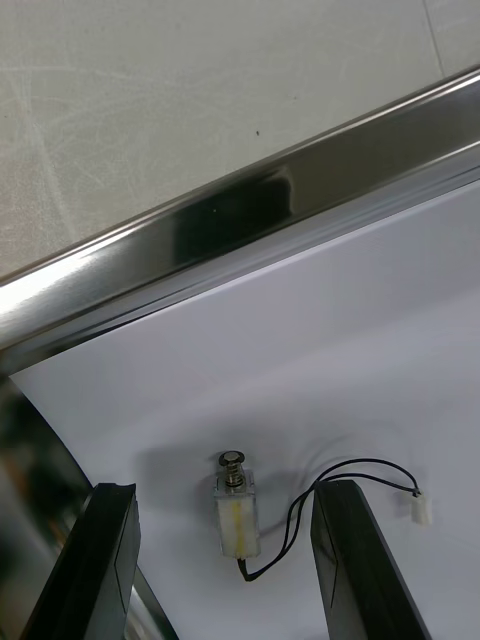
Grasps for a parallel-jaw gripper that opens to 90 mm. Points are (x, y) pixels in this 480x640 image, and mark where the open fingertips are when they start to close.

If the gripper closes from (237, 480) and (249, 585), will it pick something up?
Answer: No

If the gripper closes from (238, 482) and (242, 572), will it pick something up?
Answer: No

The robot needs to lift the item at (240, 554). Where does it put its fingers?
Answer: [[181, 524], [299, 507]]

